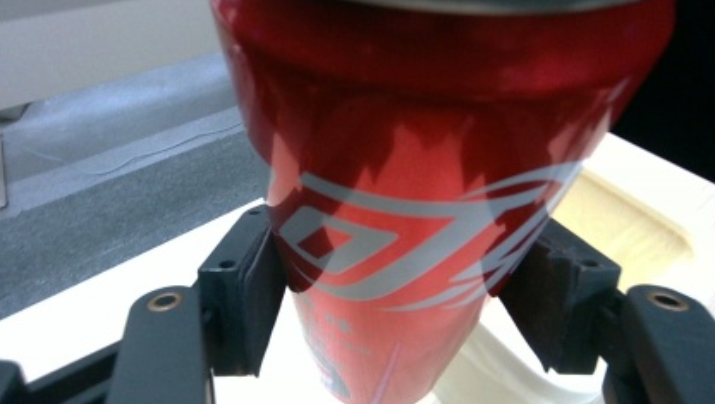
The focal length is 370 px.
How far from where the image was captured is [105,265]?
1.146 m

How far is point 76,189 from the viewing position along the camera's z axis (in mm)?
1377

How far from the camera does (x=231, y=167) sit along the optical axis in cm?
145.9

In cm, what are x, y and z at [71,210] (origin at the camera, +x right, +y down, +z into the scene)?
(-100.2, 3.0, 130.5)

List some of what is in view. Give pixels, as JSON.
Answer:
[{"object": "can", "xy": [409, 195]}]

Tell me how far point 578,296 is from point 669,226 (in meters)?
0.223

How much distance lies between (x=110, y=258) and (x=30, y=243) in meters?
0.293

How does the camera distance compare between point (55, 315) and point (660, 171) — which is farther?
point (660, 171)

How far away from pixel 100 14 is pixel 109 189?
0.593m

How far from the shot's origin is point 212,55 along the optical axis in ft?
6.969

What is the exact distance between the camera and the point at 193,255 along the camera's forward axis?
0.391m

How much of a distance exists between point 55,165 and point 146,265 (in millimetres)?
1470

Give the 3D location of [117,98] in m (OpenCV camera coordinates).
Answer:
(-1.171, -0.505, 1.823)

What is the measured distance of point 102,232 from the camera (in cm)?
123.7

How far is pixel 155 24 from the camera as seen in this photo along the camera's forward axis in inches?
49.60

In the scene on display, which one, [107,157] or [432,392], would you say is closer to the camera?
[432,392]

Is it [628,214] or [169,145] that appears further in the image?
[169,145]

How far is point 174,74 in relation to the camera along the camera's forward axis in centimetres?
198.0
